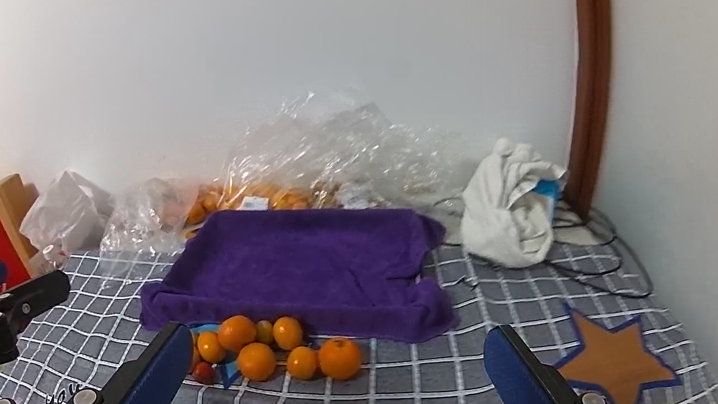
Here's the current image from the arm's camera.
The real width of the biggest orange located at (338, 354) is roughly 4 cm.
The biggest orange located at (338, 354) appears at a camera distance of 31 cm.
Depth-wise, of the purple towel located at (341, 271) and the small red fruit, the nearer is the small red fruit.
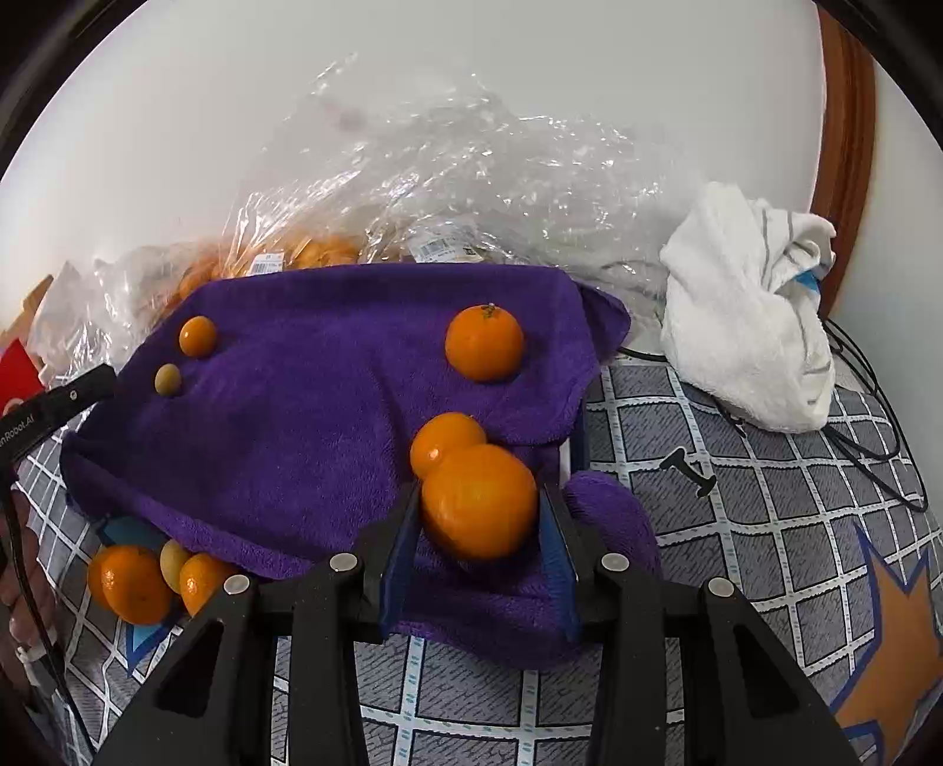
The white cloth appears at a camera distance of 15 cm.
Depth-wise, of the purple towel located at (280, 448) and the grey checked cover, the nearer is the grey checked cover.
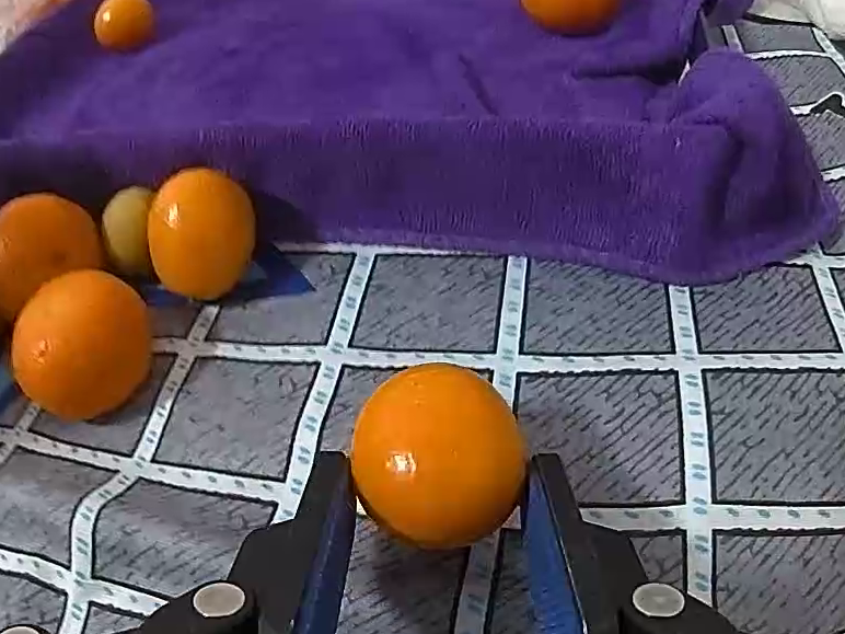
The purple towel appears at a camera distance of 26 cm.
